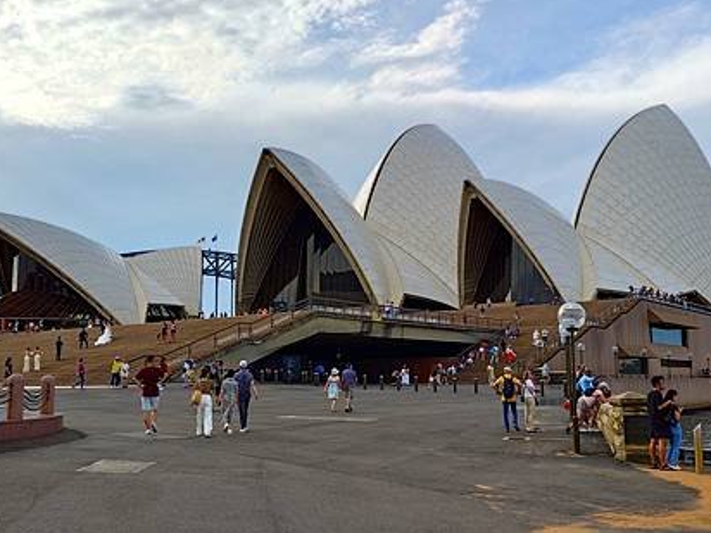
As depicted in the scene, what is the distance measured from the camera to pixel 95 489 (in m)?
8.73

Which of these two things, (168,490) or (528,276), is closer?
(168,490)

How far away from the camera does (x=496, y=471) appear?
440 inches

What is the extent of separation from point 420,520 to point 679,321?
4300 centimetres

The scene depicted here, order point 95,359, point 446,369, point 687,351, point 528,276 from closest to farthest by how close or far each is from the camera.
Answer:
point 95,359 < point 446,369 < point 687,351 < point 528,276

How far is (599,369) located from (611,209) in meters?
26.1

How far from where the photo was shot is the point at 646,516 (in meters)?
7.93

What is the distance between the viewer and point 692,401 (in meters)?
42.7

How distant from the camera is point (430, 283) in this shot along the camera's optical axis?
6181 cm

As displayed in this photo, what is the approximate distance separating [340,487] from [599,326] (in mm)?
31867

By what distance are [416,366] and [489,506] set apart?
39294mm

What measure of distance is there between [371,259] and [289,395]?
30581 mm

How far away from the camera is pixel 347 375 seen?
22.5 metres

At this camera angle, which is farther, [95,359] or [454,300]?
[454,300]

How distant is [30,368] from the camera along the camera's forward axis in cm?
3213

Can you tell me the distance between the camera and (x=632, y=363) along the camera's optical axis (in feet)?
138

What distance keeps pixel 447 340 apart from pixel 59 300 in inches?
1406

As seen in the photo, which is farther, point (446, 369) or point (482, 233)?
point (482, 233)

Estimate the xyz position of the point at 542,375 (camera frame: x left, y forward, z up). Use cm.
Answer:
(-732, 3204, -425)

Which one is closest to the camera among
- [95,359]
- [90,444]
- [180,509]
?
[180,509]

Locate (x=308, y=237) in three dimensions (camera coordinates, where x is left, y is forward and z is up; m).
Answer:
(3.70, 63.51, 2.28)

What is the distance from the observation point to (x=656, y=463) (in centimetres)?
1242

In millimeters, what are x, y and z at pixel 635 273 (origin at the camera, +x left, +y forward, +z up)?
(-20588, 60251, -511)
